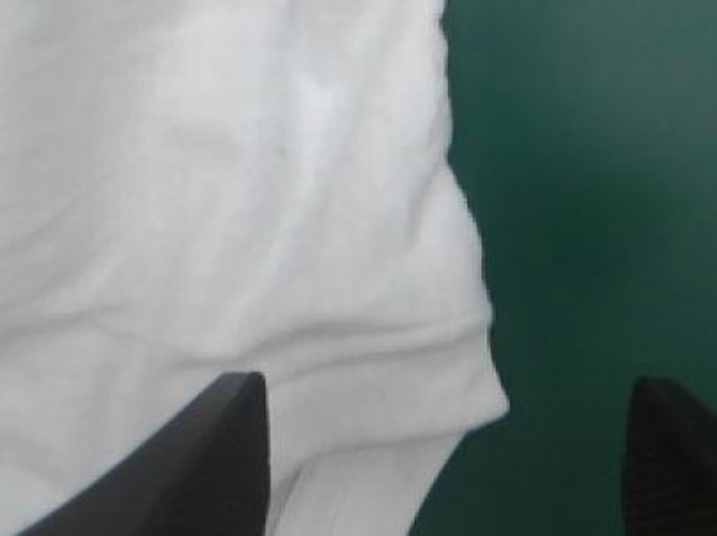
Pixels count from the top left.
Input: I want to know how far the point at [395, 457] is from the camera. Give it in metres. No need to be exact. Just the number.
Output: 0.19
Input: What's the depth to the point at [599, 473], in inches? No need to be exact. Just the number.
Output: 8
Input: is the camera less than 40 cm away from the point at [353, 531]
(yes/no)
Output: Yes.
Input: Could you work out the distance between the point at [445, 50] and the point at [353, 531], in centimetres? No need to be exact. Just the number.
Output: 11
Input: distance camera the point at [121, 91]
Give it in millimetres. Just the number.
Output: 172
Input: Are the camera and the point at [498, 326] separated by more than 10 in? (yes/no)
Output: No.
